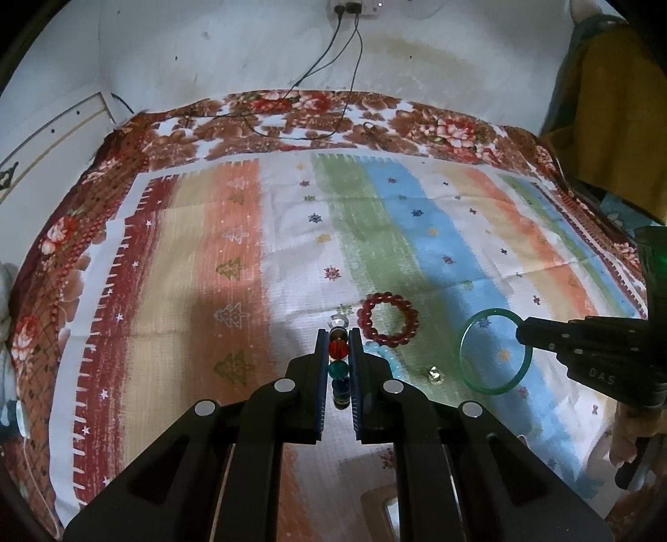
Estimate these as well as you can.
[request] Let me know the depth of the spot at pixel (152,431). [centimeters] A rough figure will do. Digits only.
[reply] 17
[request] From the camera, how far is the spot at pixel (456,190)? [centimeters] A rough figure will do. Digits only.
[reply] 54
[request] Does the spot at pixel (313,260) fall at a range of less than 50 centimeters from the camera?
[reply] yes
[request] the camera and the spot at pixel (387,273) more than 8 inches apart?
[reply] yes
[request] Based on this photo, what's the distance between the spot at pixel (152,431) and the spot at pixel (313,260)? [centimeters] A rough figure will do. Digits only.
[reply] 29
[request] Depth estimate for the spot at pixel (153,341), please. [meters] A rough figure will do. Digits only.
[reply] 0.23
